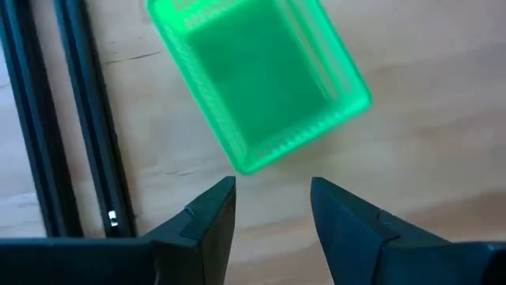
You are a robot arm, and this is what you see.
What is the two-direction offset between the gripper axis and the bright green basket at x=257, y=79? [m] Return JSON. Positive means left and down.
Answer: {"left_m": 0.008, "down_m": -0.031}
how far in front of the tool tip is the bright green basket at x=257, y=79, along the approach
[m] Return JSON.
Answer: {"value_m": 0.151}
